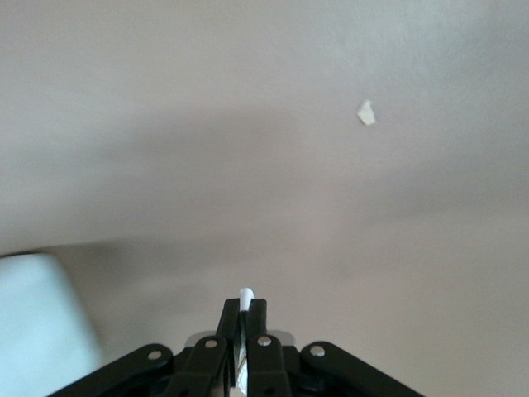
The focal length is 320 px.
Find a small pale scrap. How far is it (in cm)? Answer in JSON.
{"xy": [365, 112], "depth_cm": 25.0}
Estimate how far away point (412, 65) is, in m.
0.238
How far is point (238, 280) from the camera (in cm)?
30.2
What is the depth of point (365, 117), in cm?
25.2
